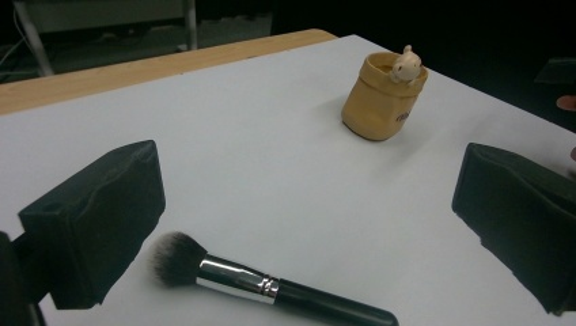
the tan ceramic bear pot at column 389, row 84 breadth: 65 mm
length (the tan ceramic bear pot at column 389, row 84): 102 mm
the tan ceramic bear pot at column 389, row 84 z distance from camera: 298 mm
